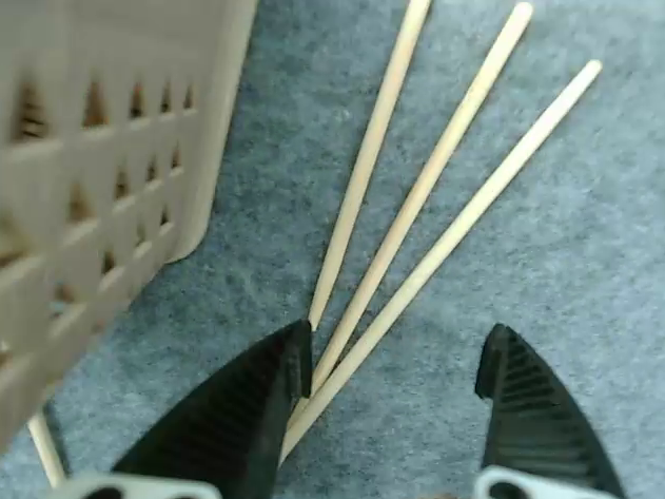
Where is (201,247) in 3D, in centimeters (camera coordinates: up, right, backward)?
(0.1, -4.6, -17.0)

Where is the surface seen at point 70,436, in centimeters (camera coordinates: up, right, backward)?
(-7.7, -10.8, -19.8)

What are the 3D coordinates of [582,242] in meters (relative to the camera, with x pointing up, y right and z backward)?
(0.003, 0.086, -0.162)

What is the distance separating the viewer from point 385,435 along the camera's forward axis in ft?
0.617

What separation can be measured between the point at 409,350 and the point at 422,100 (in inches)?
3.50

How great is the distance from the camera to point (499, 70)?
0.146 m

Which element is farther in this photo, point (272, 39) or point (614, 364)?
point (614, 364)

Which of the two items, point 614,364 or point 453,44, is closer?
point 453,44

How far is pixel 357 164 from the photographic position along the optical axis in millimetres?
155

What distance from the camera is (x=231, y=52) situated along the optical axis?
0.147m

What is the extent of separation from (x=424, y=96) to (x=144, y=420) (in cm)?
16.3

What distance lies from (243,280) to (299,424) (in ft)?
0.200

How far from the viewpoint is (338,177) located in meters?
0.161

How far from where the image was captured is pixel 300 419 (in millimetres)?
183

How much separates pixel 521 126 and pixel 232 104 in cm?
9.4

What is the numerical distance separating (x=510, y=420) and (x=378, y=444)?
0.363ft

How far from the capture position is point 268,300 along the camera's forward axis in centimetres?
17.4

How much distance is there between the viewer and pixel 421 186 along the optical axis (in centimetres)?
15.6

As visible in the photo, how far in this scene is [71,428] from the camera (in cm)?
19.7

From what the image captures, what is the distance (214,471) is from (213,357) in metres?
0.106
